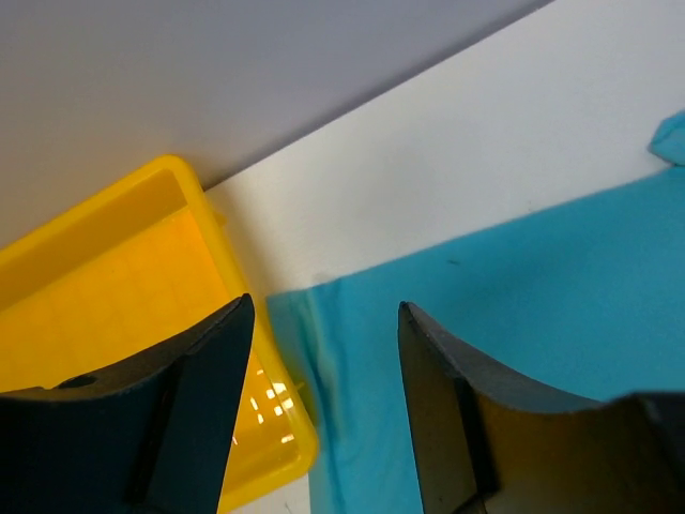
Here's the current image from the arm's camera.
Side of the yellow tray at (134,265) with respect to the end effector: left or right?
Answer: left
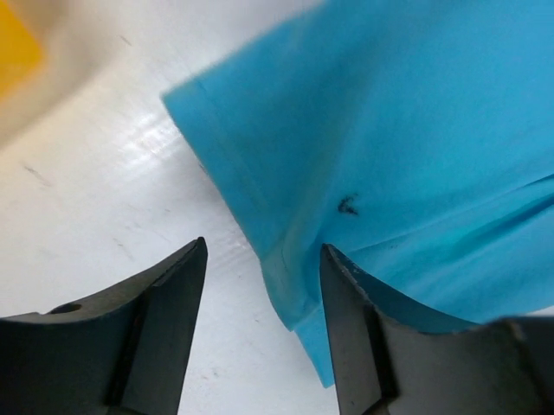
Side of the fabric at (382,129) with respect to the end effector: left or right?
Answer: right
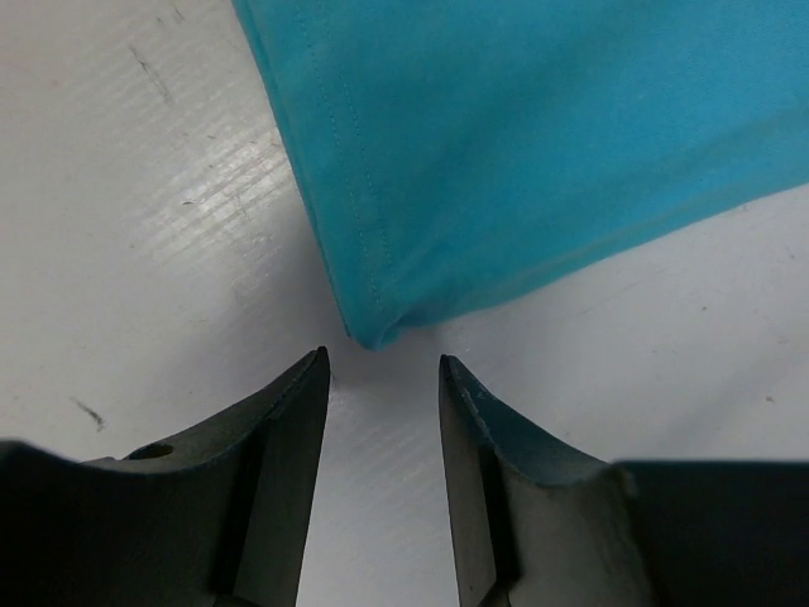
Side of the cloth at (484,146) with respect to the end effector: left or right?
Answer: right
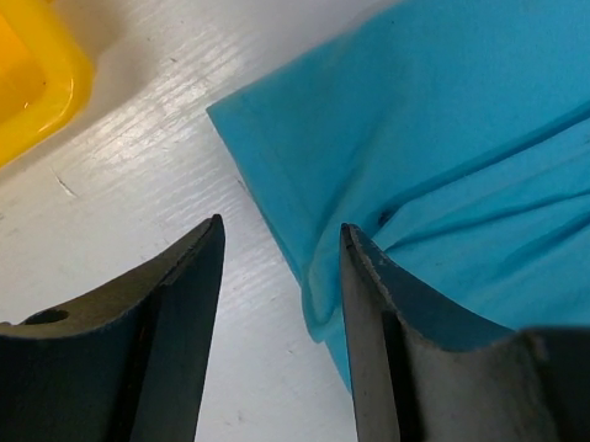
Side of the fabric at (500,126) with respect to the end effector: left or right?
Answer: right
